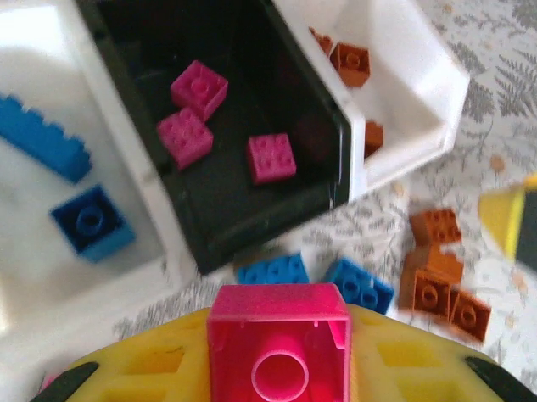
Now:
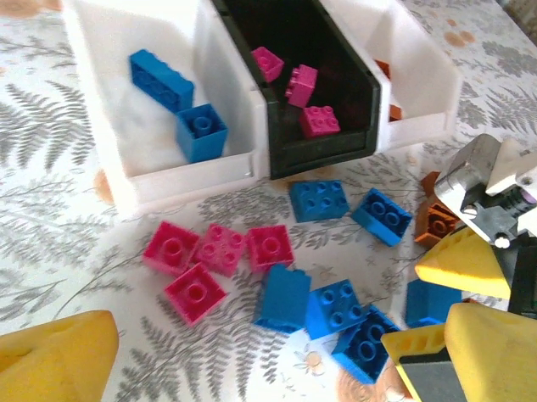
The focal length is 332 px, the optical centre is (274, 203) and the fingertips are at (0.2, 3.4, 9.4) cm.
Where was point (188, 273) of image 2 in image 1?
out of view
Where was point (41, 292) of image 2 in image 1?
out of view
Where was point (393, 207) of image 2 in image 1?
[371, 280]
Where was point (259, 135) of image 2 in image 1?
[169, 240]
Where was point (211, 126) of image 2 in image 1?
[104, 223]
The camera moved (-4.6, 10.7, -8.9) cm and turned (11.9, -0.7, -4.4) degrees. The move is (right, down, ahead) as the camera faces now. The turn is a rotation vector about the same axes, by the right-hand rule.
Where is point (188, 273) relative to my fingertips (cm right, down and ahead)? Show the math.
Same point in image 1: out of view, so can't triangulate
Depth by eye ~ 23.4 cm
Right of the camera = (x - centre x) * depth / focal length = (188 - 274) * 23.4 / 332 = -6.1 cm
Down from the camera = (y - centre y) * depth / focal length = (273 - 203) * 23.4 / 332 = 4.9 cm
Offset = (right, down, depth) - fingertips = (-6.1, 4.9, 23.4) - (0.2, 3.4, 9.4) = (-6.3, 1.5, 14.0) cm
Between the fingers? no
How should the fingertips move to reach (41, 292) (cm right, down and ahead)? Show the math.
Same point in image 1: out of view, so can't triangulate
Depth by eye ~ 22.3 cm
Right of the camera ~ -15.9 cm
Down from the camera ~ 6.1 cm
Offset = (right, down, depth) - fingertips = (-15.9, 6.1, 22.3) - (0.2, 3.4, 9.4) = (-16.1, 2.7, 12.9) cm
Between the fingers? no
